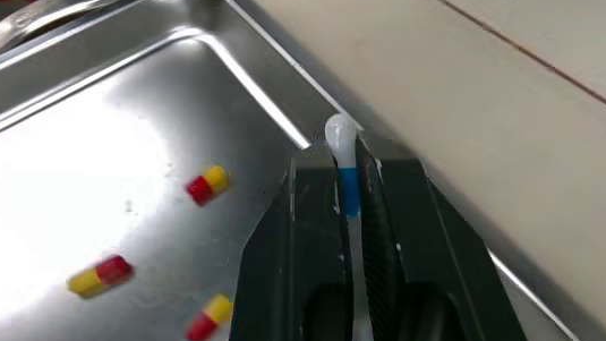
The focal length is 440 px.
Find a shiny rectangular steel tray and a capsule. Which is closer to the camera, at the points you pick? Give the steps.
Shiny rectangular steel tray: at (76, 137), depth ≈ 22.7 cm
Capsule: at (113, 271), depth ≈ 17.7 cm
Compare the depths: 17.7 < 22.7
Answer: capsule
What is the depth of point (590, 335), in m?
0.130
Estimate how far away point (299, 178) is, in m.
0.076
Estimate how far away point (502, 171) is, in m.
0.187
